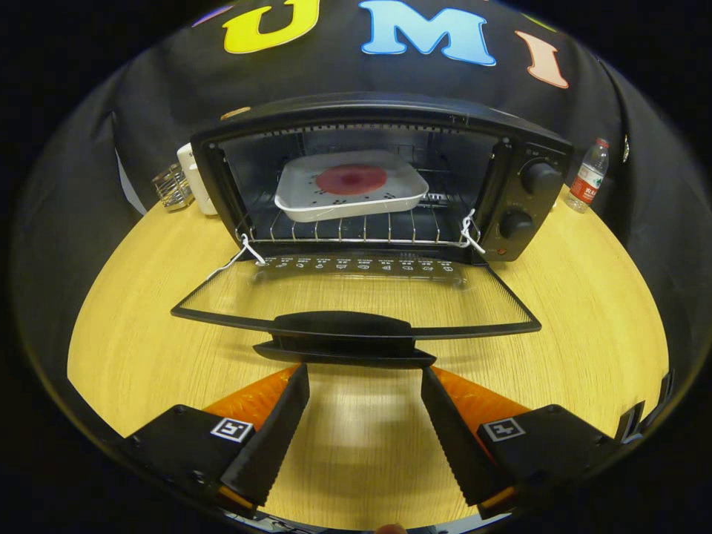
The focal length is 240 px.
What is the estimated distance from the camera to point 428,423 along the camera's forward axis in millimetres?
148

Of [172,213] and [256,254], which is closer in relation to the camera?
[256,254]

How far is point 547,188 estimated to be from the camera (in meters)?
0.156

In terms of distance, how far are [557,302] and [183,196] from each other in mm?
676

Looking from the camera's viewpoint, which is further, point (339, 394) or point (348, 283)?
point (348, 283)

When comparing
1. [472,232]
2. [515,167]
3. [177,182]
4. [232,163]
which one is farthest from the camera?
[177,182]

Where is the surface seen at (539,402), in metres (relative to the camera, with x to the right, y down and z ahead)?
(0.172, 0.146, 0.144)

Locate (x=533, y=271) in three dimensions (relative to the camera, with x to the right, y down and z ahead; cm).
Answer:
(22.3, 0.3, 24.8)

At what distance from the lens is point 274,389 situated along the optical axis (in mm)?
112

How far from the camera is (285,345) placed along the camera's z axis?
5.77 inches

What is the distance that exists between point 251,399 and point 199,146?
8.31 inches

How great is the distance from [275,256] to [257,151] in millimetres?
145

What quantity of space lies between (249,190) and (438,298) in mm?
238

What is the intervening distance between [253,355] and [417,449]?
0.563 feet

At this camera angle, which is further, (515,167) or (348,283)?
(348,283)

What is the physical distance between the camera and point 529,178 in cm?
15.6

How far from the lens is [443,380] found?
11.9 cm

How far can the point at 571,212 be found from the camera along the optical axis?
1.119ft

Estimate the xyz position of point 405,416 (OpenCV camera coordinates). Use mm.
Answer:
(37, 135, 155)

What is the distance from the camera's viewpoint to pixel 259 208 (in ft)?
0.854

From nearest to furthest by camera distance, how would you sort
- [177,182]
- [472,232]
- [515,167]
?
[515,167]
[472,232]
[177,182]

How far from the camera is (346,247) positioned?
243 millimetres

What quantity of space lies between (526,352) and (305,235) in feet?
0.850
